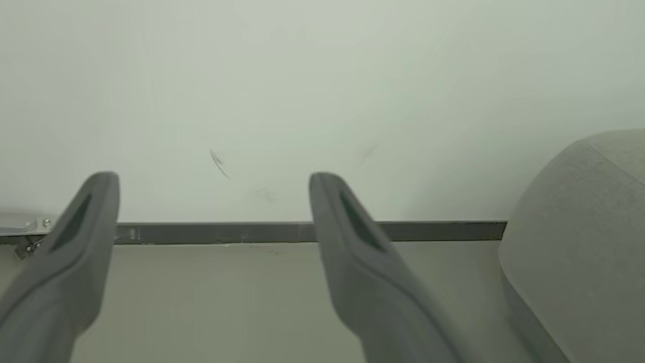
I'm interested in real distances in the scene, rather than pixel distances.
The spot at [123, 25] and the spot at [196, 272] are 0.436 meters apart.
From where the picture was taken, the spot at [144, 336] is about 0.720 meters away.
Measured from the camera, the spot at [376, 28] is 0.763 meters away.
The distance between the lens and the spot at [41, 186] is 0.785 meters.
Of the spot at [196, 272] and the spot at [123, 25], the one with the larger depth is the spot at [196, 272].
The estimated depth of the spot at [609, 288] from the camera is 0.613 meters.
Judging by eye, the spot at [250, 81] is 0.766 meters from the camera.
